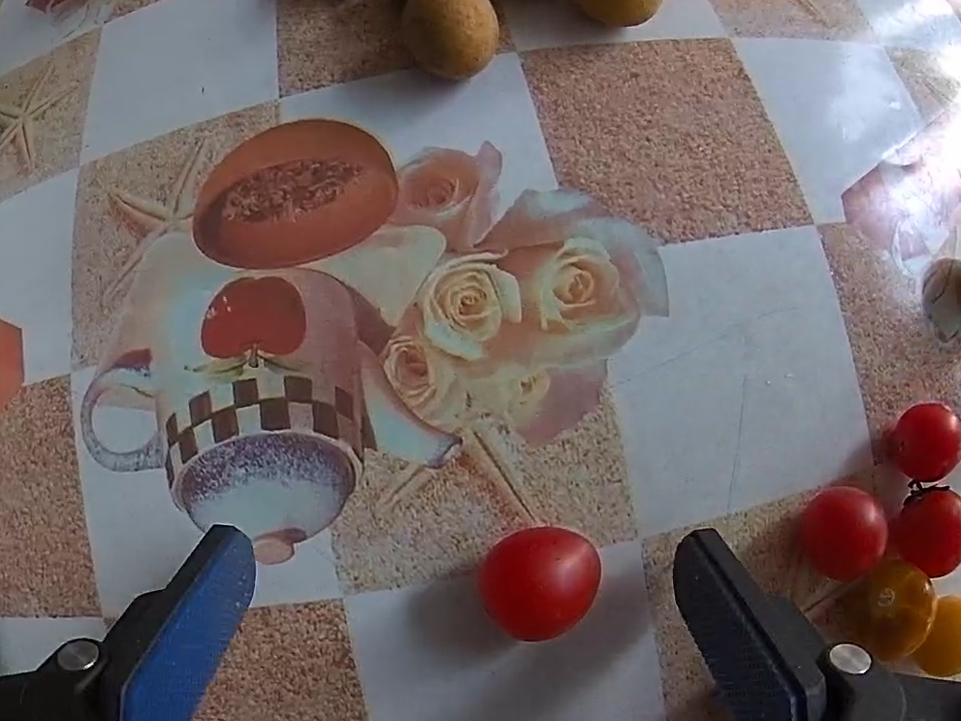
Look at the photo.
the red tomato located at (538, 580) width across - 2.3 centimeters
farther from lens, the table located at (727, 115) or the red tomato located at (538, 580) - The table
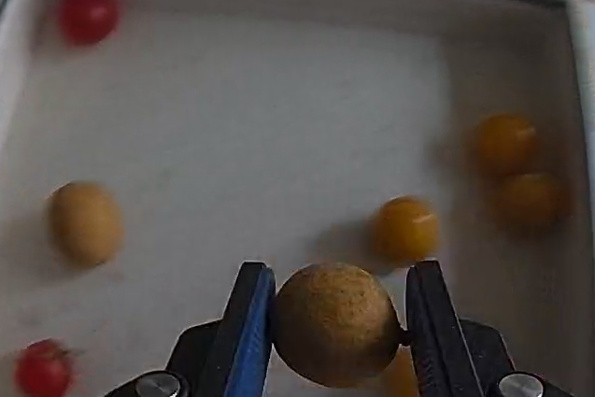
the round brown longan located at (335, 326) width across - 2.4 centimeters
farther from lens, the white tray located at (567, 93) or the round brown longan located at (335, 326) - The white tray
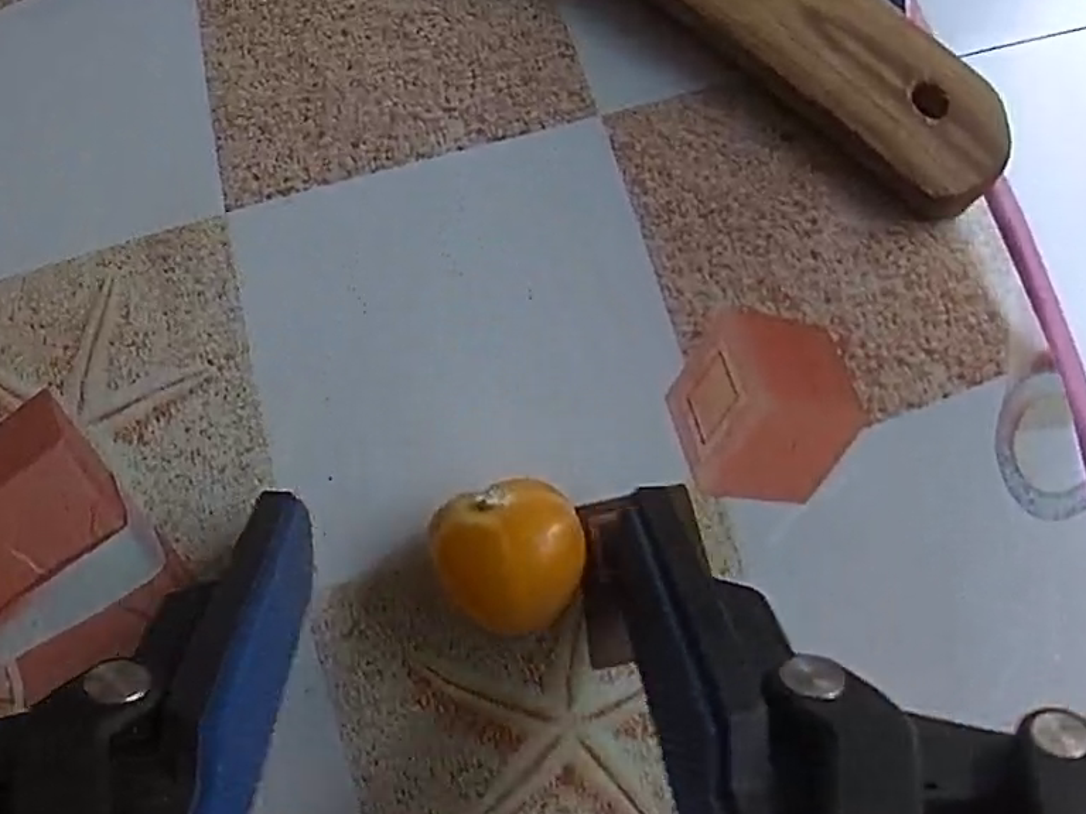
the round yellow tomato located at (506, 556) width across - 2.1 centimeters
